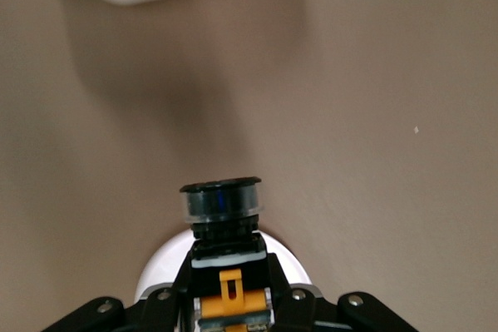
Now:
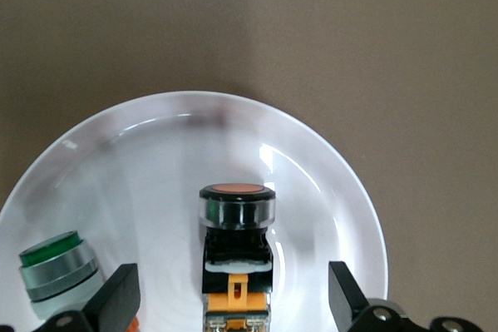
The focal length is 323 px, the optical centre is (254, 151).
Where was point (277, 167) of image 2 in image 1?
hidden
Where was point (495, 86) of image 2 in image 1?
[353, 180]
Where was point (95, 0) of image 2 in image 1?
[152, 196]
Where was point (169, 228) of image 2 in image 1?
hidden
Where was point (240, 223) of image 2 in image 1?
moved
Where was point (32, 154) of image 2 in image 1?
[143, 270]
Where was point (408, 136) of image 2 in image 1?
[313, 217]
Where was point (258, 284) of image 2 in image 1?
moved
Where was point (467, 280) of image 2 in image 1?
[368, 282]
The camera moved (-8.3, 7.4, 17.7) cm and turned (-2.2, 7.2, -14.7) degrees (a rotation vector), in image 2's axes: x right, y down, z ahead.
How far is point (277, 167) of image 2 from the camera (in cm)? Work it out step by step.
Match in image 1: hidden, so can't triangulate
Depth by eye ≈ 15.7 cm
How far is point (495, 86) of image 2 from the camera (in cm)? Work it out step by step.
Match in image 1: (353, 180)
Lens distortion: small
Without the rotation = (353, 180) rotated by (2.2, -7.2, 14.7) degrees = (302, 185)
Disparity in x = 302 - 495 = -193 px
Pixels from centre = 302 - 254 = 48 px
Depth = (focal length × move right - pixels from centre × move ahead) / disparity = (323 × (-8.3) - 48 × 17.7) / (-193) = (-2680.9 - 849.6) / (-193) = -3530.5 / (-193) = 18.3 cm
